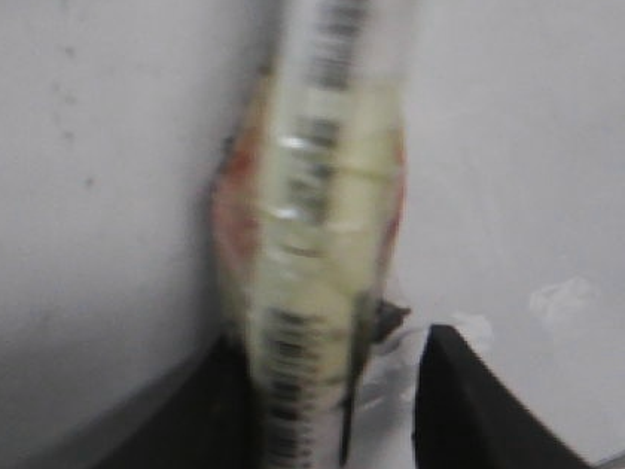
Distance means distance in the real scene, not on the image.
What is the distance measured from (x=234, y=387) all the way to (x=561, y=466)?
39 millimetres

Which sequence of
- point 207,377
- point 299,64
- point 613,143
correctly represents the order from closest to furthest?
point 299,64
point 207,377
point 613,143

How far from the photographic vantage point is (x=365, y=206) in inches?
3.12

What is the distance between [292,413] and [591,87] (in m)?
0.07

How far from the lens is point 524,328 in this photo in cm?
13.3

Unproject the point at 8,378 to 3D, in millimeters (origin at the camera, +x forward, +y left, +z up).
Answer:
(110, 44, -20)

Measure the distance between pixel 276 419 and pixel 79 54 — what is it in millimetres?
52

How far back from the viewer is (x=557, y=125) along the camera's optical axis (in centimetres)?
11.4

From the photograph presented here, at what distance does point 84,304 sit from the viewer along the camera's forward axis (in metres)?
0.11

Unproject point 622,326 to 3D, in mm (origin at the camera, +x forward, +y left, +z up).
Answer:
(139, -59, -17)

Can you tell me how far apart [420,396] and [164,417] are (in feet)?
0.13

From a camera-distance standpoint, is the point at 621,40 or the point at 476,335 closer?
the point at 621,40

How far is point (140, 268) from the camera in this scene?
107 mm

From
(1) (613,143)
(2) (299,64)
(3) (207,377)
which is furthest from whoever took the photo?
(1) (613,143)

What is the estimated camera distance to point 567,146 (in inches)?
4.60

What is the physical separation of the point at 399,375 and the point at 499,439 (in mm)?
48

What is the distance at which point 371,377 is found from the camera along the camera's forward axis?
0.13m

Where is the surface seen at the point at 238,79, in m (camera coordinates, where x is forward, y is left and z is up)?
(0.098, 0.010, 0.021)

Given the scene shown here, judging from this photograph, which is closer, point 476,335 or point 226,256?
point 226,256

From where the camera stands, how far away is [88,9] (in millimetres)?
89

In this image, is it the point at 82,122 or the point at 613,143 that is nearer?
the point at 82,122

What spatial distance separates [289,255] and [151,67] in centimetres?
3.3

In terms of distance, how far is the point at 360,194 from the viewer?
78 millimetres
